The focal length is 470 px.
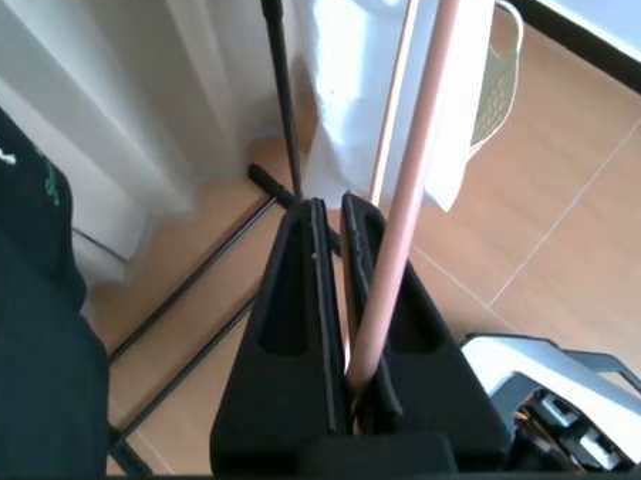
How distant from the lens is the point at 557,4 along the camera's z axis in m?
1.410

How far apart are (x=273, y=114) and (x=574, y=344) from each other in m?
0.990

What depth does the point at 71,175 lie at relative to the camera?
0.815 meters

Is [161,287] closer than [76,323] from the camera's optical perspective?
No

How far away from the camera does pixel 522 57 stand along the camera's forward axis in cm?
147.5

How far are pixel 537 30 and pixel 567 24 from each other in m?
0.103

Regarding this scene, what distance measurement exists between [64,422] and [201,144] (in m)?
0.760

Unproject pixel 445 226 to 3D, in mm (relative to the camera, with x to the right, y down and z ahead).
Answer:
(342, -38, 1288)

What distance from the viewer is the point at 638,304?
1206 millimetres

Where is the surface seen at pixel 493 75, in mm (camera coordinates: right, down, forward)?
(416, -397, 1126)

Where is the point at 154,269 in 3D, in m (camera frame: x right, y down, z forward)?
(-0.460, 0.080, 1.248)

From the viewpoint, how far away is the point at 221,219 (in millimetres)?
1290

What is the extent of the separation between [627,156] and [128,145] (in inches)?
52.46

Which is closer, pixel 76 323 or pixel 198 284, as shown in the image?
pixel 76 323

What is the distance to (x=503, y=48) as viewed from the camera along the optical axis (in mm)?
1390

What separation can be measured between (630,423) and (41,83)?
3.808ft

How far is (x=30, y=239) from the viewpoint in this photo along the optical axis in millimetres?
487

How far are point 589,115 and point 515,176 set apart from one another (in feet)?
1.025

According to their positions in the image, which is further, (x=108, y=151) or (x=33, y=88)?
(x=108, y=151)

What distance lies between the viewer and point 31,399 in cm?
42.1

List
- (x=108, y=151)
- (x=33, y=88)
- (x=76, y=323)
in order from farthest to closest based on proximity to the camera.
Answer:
(x=108, y=151) → (x=33, y=88) → (x=76, y=323)

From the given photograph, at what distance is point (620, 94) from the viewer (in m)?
1.418

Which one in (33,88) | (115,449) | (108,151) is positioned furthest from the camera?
(115,449)
